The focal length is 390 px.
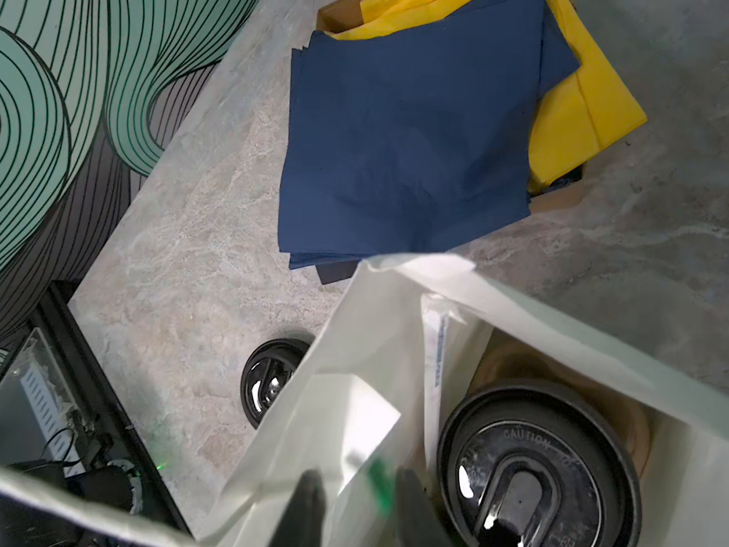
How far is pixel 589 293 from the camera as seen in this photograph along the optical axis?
305 millimetres

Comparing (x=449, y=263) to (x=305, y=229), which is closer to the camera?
(x=449, y=263)

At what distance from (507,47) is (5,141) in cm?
53.7

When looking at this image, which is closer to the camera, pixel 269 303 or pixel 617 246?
pixel 617 246

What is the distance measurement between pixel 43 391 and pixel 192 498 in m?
0.298

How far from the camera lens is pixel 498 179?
29.9 cm

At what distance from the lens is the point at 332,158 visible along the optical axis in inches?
12.54

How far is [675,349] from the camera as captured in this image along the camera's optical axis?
0.280 metres

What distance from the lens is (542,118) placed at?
29.3 centimetres

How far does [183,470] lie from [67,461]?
17.8cm

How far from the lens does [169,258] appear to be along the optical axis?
48.7cm

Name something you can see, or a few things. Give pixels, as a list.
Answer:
- coffee cup (538,486)

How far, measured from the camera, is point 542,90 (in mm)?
281

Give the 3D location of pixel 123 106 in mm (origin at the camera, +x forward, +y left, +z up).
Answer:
(502, 315, 205)

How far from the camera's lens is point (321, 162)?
1.050 feet

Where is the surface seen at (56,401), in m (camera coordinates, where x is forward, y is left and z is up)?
(0.522, 0.418, -0.162)

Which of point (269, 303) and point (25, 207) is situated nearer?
point (269, 303)

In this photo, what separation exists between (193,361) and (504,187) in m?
0.370
